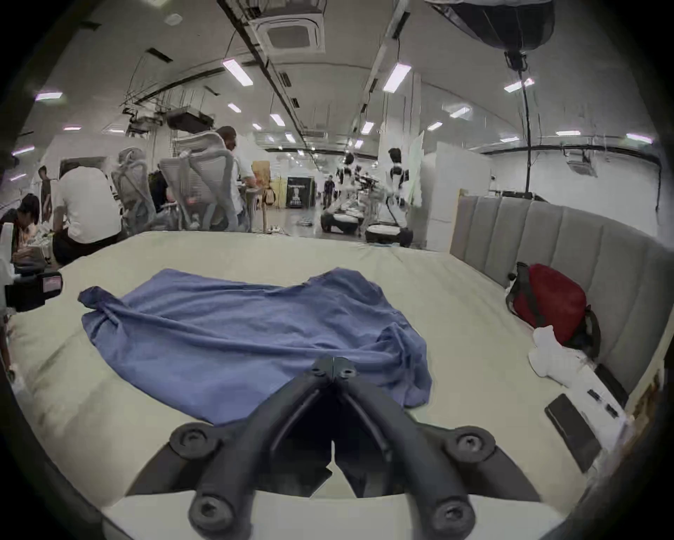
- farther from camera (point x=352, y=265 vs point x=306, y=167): point x=306, y=167
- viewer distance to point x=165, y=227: 4.3 ft
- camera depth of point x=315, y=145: 22.6 ft
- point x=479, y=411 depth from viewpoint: 0.6 ft
